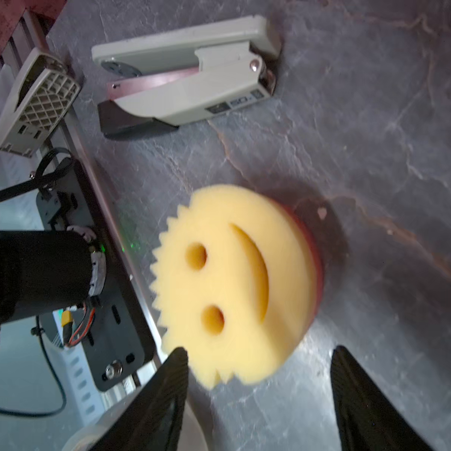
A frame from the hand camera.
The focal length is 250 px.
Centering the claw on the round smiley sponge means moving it 0.011 m left and 0.006 m up.
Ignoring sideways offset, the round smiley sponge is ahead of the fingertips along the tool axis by 0.047 m.
